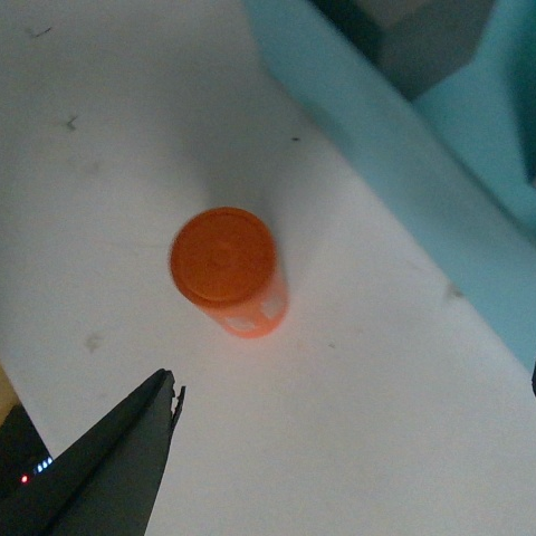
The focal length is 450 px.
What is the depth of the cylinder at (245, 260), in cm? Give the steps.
True size ≈ 4.3 cm
Opposite edges: (199, 307), (271, 235)
Apparent size = sqrt((271 - 199)^2 + (307 - 235)^2) = 102 px
Depth = focal length * true size / apparent size = 450 * 4.3 / 102 = 19.0 cm
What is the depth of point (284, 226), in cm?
27.8
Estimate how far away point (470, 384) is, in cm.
24.9
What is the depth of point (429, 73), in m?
0.266
